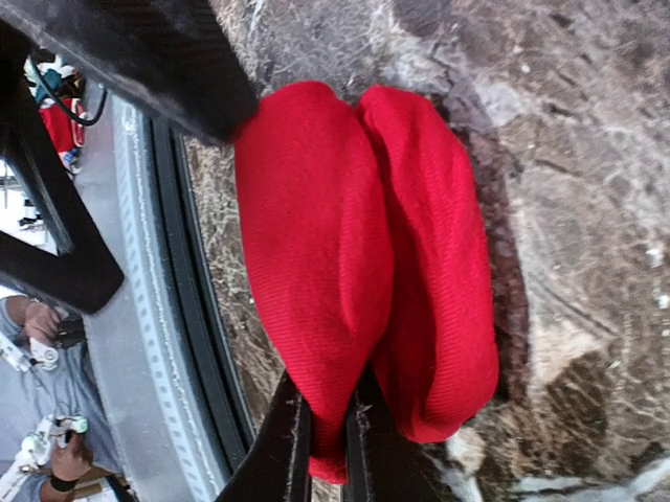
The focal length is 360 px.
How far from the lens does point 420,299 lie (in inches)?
2.87

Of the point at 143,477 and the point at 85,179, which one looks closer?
the point at 143,477

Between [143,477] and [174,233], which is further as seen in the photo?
[143,477]

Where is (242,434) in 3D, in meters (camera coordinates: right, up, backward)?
(-0.039, -0.087, -0.154)

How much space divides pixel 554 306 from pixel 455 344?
0.022 m

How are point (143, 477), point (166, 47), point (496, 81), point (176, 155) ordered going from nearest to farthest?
1. point (166, 47)
2. point (496, 81)
3. point (176, 155)
4. point (143, 477)

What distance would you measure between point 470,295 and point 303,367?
0.035 meters

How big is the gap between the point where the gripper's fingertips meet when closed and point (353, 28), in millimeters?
95

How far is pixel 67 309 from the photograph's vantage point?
0.062m

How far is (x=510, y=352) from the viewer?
0.221ft

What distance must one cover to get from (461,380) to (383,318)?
0.020m

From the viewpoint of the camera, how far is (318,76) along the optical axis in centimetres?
10.1

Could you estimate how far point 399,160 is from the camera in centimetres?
7.0

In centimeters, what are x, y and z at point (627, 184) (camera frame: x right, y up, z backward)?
(5.5, 1.2, -4.8)

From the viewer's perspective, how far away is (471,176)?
0.067m

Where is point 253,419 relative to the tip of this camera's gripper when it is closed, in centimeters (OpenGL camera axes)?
(-3.2, -4.3, -6.1)

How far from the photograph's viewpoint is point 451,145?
0.068 m

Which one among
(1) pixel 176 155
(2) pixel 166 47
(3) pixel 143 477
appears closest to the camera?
(2) pixel 166 47

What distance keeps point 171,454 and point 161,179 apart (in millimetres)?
205

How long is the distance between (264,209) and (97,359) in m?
0.505

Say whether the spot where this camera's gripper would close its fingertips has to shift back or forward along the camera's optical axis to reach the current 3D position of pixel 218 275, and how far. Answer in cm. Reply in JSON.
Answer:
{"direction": "forward", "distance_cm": 7.0}

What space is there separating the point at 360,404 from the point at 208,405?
0.144 metres

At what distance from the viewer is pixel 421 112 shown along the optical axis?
7.2 cm

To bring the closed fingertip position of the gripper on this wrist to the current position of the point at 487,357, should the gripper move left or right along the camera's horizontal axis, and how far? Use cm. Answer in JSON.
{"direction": "right", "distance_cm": 3.1}

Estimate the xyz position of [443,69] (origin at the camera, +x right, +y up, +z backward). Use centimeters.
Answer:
(2.8, 4.2, -7.3)

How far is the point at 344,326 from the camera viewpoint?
0.068 meters

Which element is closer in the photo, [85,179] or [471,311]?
[471,311]
